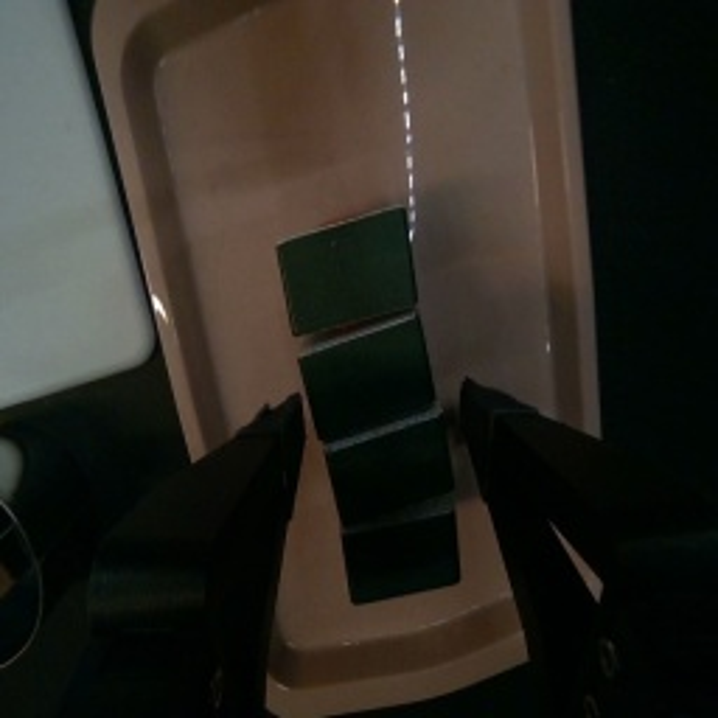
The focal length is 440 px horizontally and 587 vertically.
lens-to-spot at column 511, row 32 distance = 15.7 centimetres
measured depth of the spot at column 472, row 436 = 13.5 centimetres
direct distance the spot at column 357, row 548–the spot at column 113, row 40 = 15.1 centimetres
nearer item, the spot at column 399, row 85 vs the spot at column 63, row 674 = The spot at column 399, row 85
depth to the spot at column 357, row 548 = 13.0 centimetres
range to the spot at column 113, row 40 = 14.9 centimetres
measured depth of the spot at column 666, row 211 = 17.3 centimetres
